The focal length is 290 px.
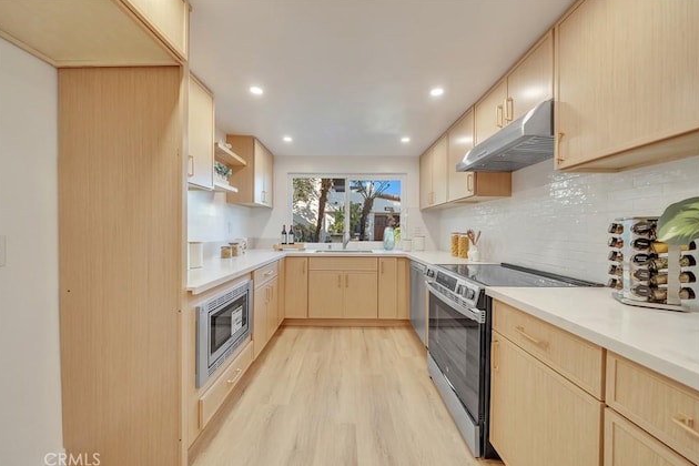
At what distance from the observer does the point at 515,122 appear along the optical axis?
5.11 ft

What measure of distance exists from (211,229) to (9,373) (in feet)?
5.82

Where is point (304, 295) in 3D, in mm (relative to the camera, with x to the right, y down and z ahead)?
(-542, 752, 3462)

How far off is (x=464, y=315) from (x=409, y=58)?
1.57 m

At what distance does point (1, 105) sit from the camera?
3.70 feet

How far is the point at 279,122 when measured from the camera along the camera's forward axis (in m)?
2.79

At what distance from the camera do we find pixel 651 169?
131cm

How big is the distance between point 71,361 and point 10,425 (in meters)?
0.27

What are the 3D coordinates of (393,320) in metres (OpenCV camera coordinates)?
(0.53, 1.07, 3.54)

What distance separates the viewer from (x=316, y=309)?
3.46 metres

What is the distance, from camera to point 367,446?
1.60 metres

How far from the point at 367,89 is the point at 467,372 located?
1.98m

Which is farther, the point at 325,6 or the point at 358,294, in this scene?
the point at 358,294

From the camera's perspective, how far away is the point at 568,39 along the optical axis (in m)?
1.36

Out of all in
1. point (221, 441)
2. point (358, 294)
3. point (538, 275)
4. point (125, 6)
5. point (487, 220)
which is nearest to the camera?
point (125, 6)

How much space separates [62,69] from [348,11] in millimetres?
1380

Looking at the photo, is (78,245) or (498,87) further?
(498,87)

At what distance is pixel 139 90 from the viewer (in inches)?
53.8

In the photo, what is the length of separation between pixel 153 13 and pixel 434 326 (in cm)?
247

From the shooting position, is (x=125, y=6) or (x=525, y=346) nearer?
(x=125, y=6)

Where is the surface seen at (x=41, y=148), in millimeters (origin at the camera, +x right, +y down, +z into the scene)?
(-1378, -379, 1285)

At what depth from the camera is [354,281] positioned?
348 centimetres

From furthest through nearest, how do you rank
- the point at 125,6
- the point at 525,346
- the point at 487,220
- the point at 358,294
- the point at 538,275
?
the point at 358,294
the point at 487,220
the point at 538,275
the point at 525,346
the point at 125,6
